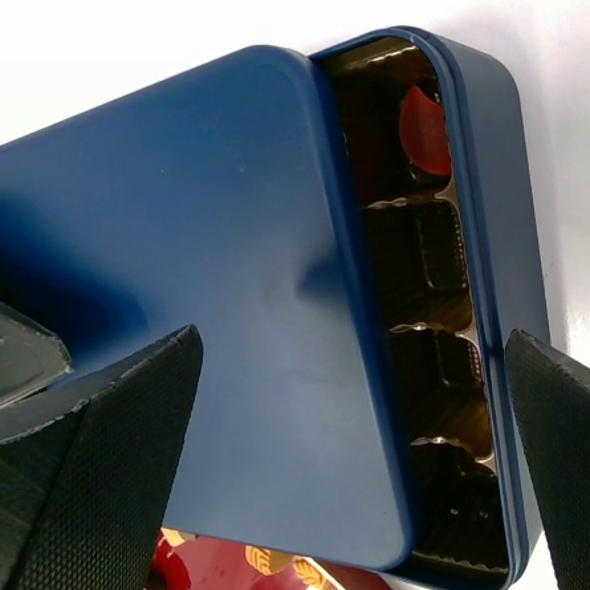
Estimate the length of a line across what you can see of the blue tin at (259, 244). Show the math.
Real size ~ 17.5 cm
Opposite edges: (234, 54), (301, 553)
Size in the image = sqrt((301 - 234)**2 + (553 - 54)**2) = 503 px
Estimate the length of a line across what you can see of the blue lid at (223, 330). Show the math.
Real size ~ 17.6 cm
Opposite edges: (132, 94), (311, 555)
Size in the image = sqrt((311 - 132)**2 + (555 - 94)**2) = 495 px
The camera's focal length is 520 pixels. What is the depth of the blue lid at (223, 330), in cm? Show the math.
Depth = focal length * real size / size in the image = 520 * 17.6 / 495 = 18.5 cm
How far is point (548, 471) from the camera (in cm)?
12.0
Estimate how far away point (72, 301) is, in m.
0.212
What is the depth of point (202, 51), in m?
0.260
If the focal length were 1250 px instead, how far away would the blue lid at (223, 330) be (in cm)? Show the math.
Depth = focal length * real size / size in the image = 1250 * 17.6 / 495 = 44.4 cm
